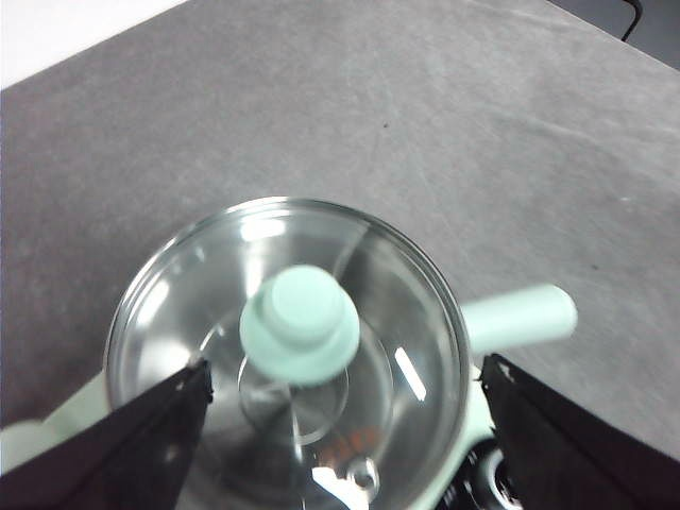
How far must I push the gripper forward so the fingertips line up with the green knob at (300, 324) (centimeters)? 5.5 centimeters
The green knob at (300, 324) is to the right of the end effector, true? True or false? false
